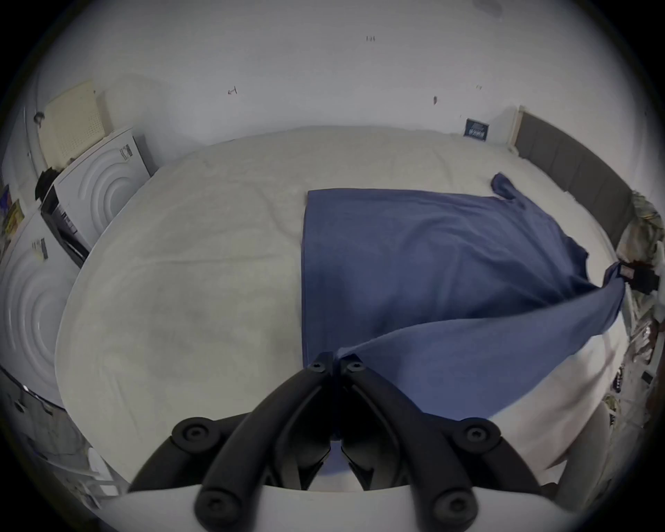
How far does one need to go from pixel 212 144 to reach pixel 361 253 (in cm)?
96.0

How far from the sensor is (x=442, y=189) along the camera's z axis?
0.352 meters

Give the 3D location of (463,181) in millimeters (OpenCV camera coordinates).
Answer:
(320, -209, 384)

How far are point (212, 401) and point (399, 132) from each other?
0.949 metres

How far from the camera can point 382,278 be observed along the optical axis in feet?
0.713

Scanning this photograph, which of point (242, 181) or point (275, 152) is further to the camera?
point (275, 152)

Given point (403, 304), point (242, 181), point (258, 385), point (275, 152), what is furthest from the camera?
point (275, 152)

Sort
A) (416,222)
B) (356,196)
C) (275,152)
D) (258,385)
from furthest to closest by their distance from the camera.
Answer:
1. (275,152)
2. (356,196)
3. (416,222)
4. (258,385)

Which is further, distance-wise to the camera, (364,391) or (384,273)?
(384,273)

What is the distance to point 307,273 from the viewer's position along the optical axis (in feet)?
0.758

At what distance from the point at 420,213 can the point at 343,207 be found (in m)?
0.123

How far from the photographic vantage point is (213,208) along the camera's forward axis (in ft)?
1.092

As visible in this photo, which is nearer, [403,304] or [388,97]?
[403,304]

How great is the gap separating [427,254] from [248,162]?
504mm

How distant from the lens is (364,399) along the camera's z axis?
0.221ft

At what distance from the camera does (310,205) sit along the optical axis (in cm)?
30.6

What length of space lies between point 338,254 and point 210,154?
74.7 centimetres

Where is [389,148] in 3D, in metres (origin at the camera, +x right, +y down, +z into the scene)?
(0.171, -0.355, 0.506)

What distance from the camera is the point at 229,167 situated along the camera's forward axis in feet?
1.522

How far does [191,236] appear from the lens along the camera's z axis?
0.942 feet

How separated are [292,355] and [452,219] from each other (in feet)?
0.994

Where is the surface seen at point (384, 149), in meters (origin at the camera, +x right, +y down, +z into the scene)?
(0.151, -0.341, 0.497)

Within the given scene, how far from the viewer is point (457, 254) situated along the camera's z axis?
0.232 meters
